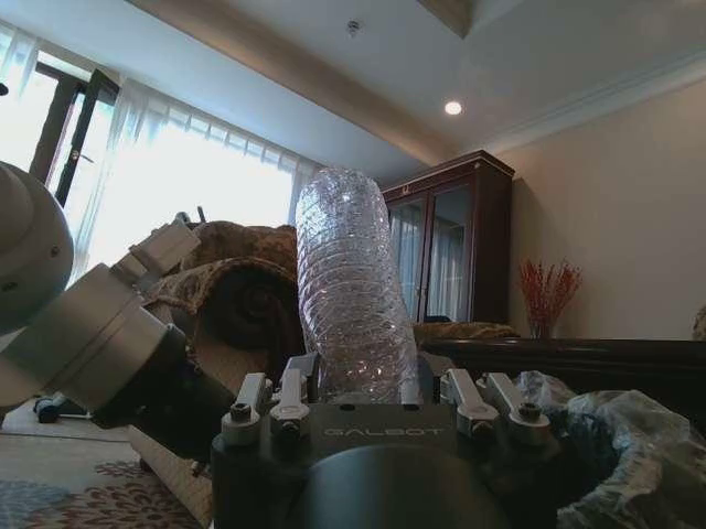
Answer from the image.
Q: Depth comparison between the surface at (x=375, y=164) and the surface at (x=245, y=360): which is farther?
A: surface at (x=375, y=164)
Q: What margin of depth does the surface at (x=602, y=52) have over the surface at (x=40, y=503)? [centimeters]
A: 155
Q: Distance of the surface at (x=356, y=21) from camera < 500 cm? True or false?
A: true
